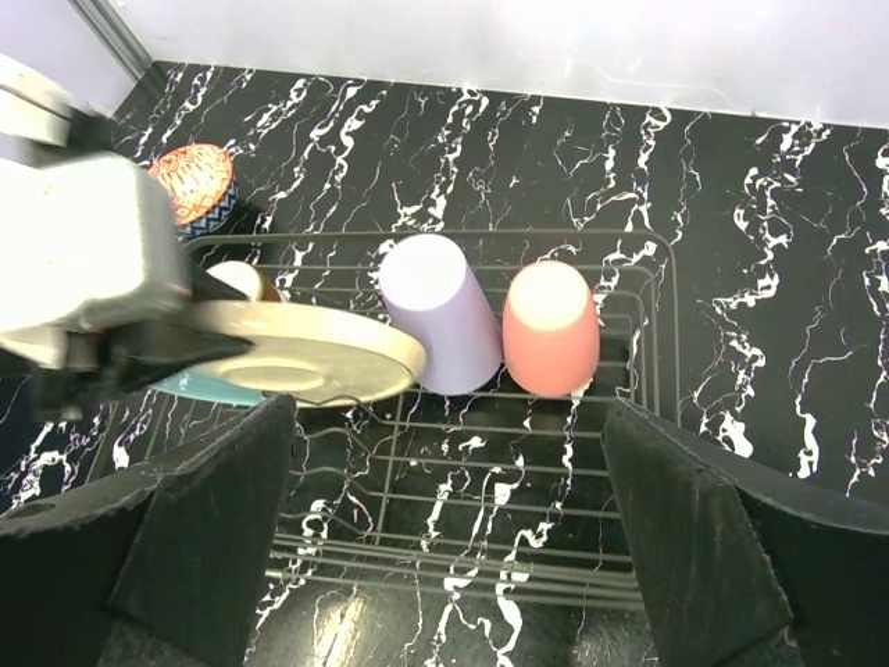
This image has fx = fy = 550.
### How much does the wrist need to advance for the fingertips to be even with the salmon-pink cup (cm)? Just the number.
15.5

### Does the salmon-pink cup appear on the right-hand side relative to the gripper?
yep

